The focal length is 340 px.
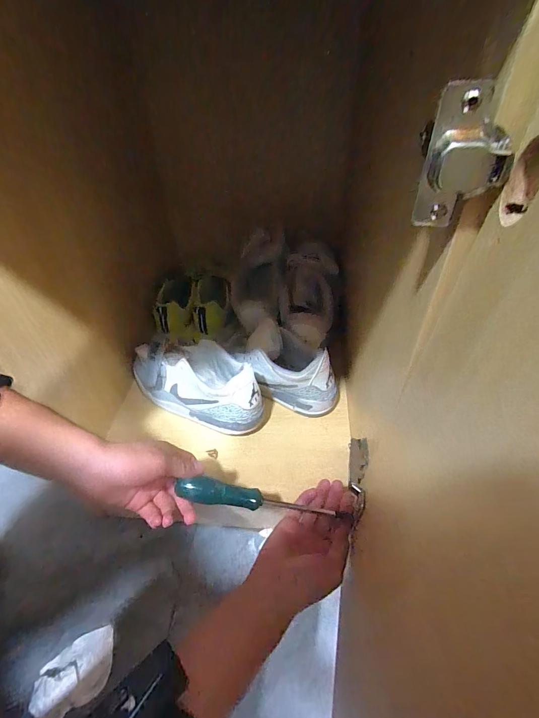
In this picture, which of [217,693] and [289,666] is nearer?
[217,693]

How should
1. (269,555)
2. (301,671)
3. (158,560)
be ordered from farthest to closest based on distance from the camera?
(158,560)
(301,671)
(269,555)

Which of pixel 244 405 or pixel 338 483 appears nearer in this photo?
pixel 338 483

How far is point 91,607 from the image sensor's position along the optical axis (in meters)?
0.454

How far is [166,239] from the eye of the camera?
65.1 centimetres

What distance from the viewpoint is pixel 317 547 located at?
1.177 feet

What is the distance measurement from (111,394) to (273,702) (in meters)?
0.452

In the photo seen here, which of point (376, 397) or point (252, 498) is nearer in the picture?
point (252, 498)

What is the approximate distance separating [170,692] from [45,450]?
0.214 metres

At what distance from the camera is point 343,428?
0.530m

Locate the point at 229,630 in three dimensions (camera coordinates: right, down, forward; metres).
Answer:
(-0.037, 0.248, 0.309)

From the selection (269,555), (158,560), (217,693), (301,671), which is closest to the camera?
(217,693)

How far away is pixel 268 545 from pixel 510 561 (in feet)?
1.161

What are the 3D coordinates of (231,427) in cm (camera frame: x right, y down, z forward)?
(-5.6, 10.3, 50.9)

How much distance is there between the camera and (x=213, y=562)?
493 mm

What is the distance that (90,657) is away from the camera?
0.413 metres

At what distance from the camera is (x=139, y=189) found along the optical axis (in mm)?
550

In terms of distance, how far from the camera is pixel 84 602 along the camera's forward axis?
0.460 meters

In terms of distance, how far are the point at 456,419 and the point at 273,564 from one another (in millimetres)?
351

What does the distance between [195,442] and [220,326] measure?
265mm

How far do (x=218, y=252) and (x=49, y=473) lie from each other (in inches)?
20.06

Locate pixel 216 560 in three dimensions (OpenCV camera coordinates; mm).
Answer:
(-78, 295, 494)

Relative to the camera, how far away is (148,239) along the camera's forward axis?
64.2 cm
